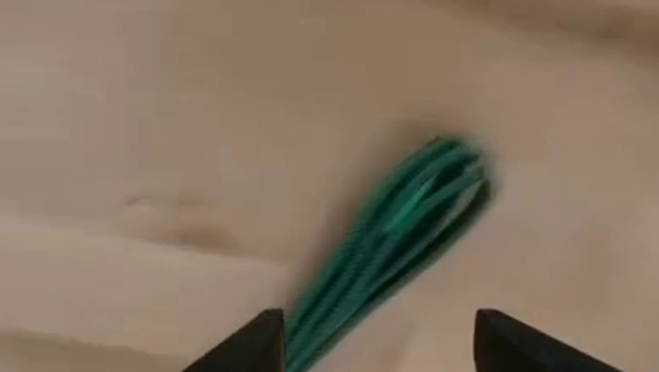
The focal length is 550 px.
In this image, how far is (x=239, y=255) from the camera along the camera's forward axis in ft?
0.57

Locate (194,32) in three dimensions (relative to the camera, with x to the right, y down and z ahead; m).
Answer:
(-0.036, -0.040, 0.149)

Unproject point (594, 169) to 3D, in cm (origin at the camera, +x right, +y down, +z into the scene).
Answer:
(8.2, -0.5, 17.0)

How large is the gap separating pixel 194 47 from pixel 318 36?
0.03m

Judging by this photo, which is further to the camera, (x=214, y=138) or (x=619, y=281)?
(x=619, y=281)

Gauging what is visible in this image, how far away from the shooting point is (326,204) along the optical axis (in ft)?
0.55

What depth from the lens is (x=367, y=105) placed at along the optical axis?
0.521 feet

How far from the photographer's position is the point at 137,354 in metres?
0.18

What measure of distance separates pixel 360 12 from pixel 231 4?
0.112 ft

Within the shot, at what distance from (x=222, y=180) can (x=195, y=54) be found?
0.04 m

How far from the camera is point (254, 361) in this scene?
0.253 feet

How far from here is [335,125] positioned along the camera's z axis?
160mm

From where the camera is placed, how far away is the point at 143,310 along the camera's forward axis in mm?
178

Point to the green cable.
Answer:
[380, 258]

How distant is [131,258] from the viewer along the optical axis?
17.1cm

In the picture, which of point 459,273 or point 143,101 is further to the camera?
point 459,273

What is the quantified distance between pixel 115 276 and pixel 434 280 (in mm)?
104
